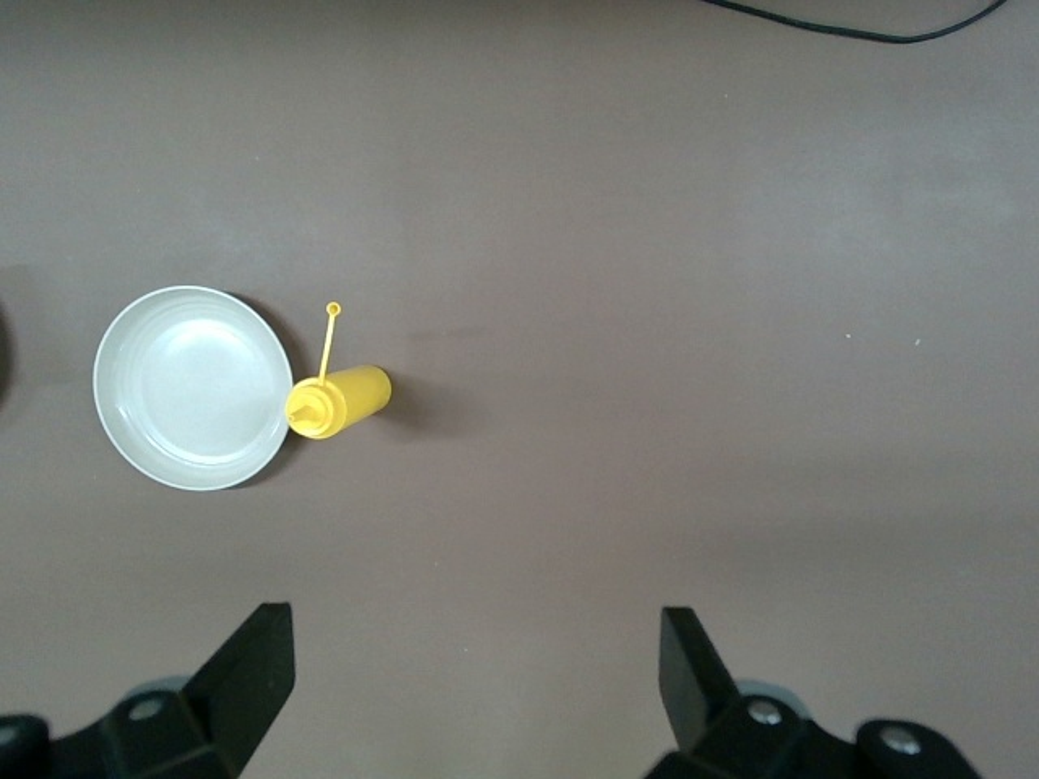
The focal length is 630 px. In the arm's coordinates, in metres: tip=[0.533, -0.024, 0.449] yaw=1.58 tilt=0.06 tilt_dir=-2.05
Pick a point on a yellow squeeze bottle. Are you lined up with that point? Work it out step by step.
Yellow squeeze bottle: at (327, 404)
Spot straight below the gripper: (534, 413)
Gap right in the image ≈ -0.152 m
Gap up in the image ≈ 0.025 m
Image right, in the arm's axes = (cos(yaw), sin(yaw)) = (cos(1.58), sin(1.58)) = (-0.009, 1.000)
Image up, in the arm's axes = (-sin(yaw), cos(yaw)) = (-1.000, -0.009)
Move = gap right × image right + gap up × image up = -0.152 × (-0.009, 1.000) + 0.025 × (-1.000, -0.009) = (-0.024, -0.152) m
New position = tip + move = (0.533, -0.024) + (-0.024, -0.152) = (0.509, -0.176) m
Length of the move = √((-0.024)² + (-0.152)²) = 0.154 m
Lined up (within 0.02 m)? 0.154 ≥ 0.02, so no
